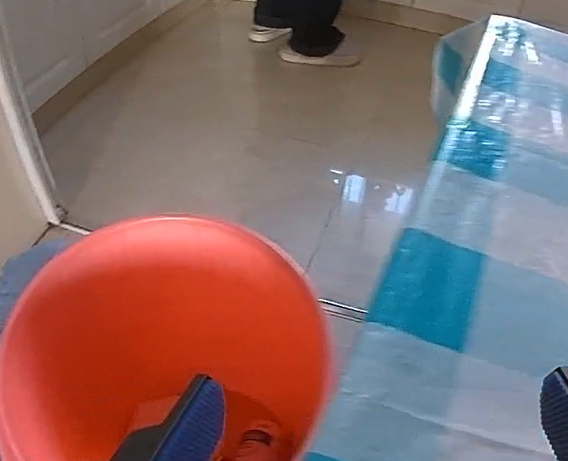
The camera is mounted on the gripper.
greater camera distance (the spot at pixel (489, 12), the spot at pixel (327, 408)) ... the spot at pixel (489, 12)
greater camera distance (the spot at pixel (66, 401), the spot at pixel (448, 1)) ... the spot at pixel (448, 1)
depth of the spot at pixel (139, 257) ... 13.2 inches
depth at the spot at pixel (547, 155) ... 10.5 inches
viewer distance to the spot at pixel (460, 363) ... 6.7 inches
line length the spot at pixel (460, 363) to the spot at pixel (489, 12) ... 70.1 inches
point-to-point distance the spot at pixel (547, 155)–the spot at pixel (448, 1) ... 64.1 inches
